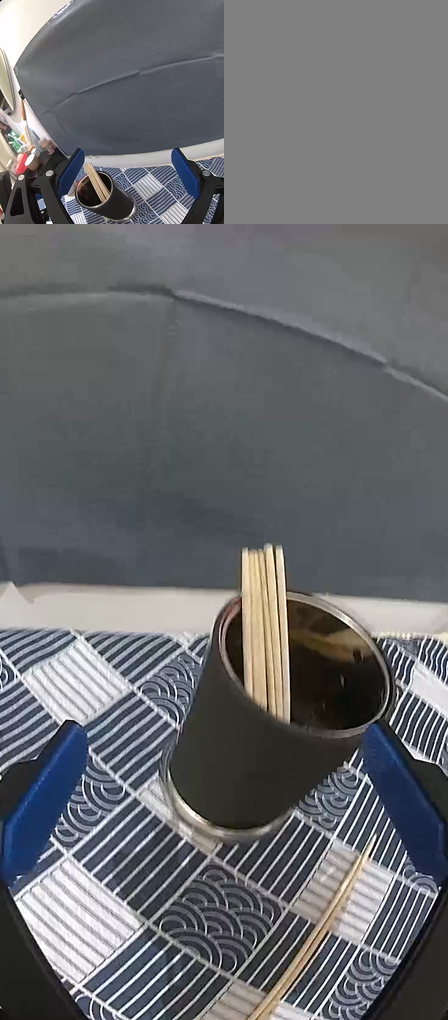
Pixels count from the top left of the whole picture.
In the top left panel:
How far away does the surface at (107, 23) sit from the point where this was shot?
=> 9.0 in.
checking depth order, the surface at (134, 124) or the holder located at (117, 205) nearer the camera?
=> The holder located at (117, 205).
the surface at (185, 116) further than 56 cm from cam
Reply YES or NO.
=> NO.
